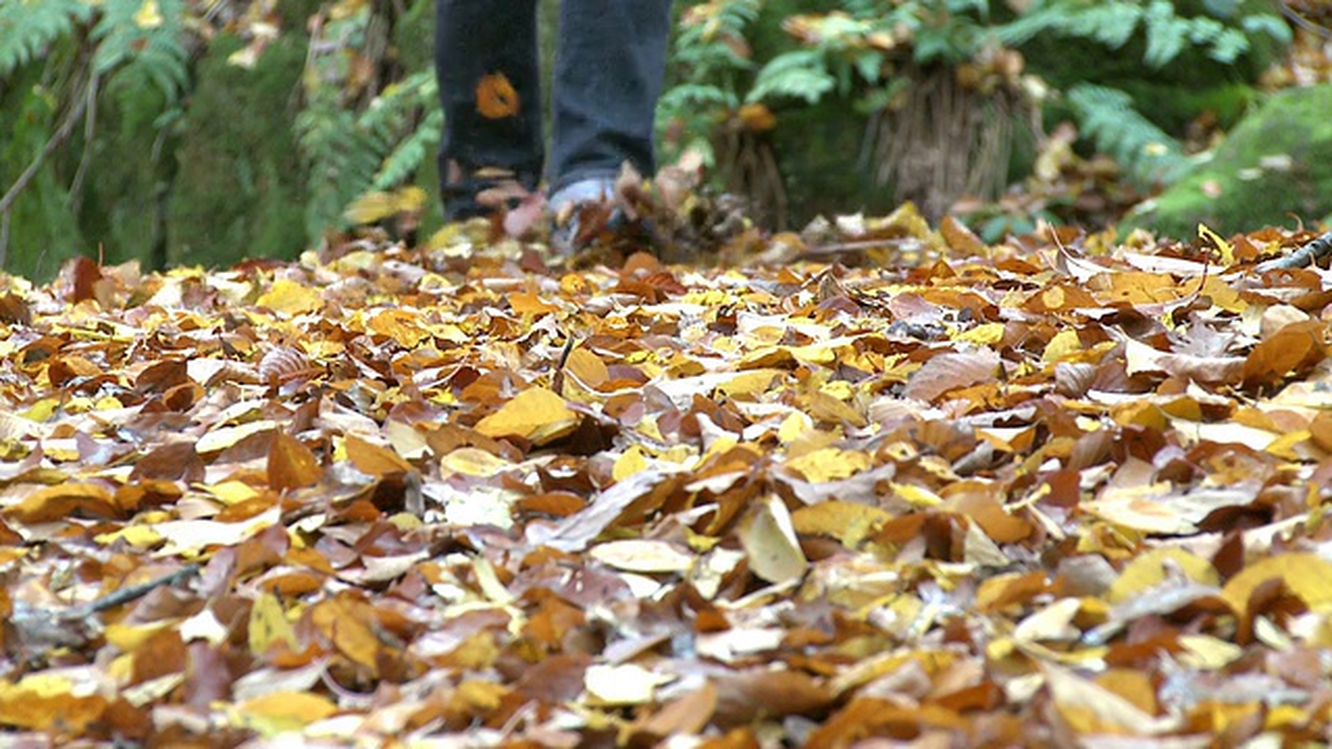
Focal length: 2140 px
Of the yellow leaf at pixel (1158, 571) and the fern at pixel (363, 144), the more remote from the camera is the fern.
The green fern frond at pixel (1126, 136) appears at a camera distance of 3.0 metres.
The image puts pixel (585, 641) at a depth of 1.5 metres.
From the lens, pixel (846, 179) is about 3.0 metres away.
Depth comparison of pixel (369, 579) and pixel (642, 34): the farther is pixel (642, 34).
